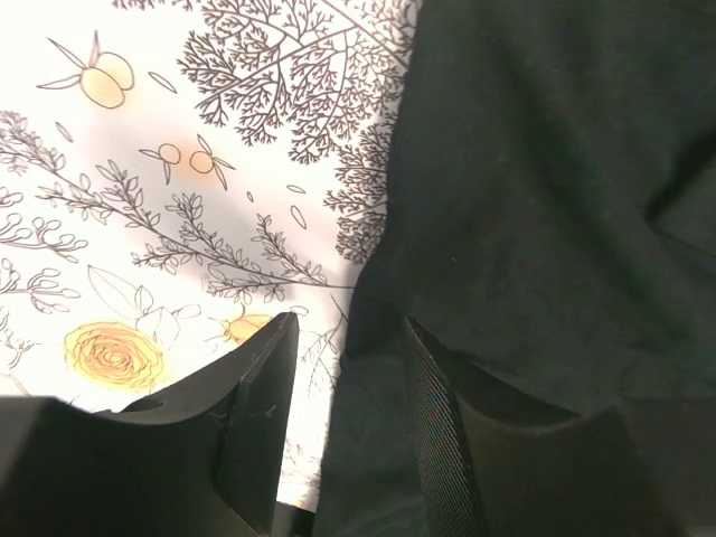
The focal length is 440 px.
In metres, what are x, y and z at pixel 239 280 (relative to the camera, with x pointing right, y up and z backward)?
(-0.038, -0.003, -0.152)

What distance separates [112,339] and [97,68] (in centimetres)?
9.7

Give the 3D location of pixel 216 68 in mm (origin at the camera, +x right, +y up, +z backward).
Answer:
(-34, 53, -113)

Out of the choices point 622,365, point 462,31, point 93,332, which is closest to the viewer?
point 462,31

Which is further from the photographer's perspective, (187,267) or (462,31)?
(187,267)

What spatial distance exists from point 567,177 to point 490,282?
0.143ft

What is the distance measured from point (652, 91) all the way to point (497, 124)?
44mm

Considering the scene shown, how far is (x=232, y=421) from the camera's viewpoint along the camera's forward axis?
76 mm

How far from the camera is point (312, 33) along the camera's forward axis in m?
0.110

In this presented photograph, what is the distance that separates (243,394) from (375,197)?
0.077 metres

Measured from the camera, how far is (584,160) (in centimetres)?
13.1

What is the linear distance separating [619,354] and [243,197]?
16.2cm

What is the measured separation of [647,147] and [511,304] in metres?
0.066

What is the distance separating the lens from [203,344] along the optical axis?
0.168m

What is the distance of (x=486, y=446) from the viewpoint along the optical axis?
0.208ft

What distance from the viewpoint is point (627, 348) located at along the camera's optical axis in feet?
0.582

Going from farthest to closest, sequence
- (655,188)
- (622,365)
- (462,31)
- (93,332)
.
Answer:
1. (622,365)
2. (93,332)
3. (655,188)
4. (462,31)

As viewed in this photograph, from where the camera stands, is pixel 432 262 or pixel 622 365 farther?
pixel 622 365

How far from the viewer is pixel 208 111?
119 mm

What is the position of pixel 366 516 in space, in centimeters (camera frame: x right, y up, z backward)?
(1.0, -13.5, -24.2)

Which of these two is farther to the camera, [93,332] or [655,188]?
[93,332]

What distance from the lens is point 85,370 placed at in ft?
0.567

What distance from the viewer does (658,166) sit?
13.3 cm
